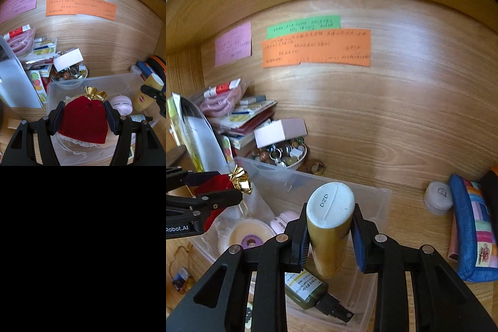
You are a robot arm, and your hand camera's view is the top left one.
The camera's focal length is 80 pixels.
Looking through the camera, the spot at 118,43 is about 24 centimetres away.
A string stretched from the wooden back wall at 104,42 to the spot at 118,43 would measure 6 centimetres.
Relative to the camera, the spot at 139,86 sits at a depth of 20 centimetres.
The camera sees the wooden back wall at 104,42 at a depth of 24 centimetres.
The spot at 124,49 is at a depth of 27 centimetres.
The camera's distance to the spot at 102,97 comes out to 12 centimetres.
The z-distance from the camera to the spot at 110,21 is 18 centimetres.
